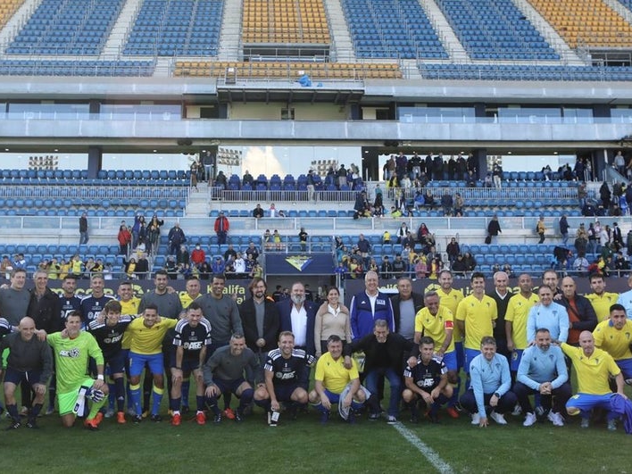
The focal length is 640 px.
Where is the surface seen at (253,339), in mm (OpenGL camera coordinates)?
(-936, -1528, -9593)

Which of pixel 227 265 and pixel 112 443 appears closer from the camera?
pixel 112 443

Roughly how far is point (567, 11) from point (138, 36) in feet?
90.6

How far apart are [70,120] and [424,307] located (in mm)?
25892

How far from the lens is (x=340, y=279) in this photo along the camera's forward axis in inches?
785

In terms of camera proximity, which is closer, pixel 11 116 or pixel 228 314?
pixel 228 314

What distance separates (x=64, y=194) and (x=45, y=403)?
19.0m

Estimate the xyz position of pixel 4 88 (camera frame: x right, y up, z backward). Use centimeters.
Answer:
(-1496, 711, -3100)

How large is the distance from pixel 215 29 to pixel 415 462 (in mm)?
36456

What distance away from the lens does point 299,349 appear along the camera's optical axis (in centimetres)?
908

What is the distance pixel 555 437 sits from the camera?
747 cm

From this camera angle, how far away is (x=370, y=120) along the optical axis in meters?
31.7

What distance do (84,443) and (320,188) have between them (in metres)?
21.1

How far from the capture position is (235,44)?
37.3 m

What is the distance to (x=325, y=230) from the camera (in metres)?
24.8

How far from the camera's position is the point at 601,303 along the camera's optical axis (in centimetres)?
966

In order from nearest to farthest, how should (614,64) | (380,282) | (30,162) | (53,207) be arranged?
(380,282)
(53,207)
(30,162)
(614,64)

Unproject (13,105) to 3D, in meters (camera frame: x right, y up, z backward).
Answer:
(-14.80, 6.43, -31.65)

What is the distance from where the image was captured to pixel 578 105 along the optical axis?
110 ft

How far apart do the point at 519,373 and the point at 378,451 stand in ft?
8.76

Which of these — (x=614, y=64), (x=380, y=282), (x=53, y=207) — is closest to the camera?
(x=380, y=282)

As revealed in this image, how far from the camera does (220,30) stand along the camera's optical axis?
39.0m

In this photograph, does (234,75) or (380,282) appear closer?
(380,282)
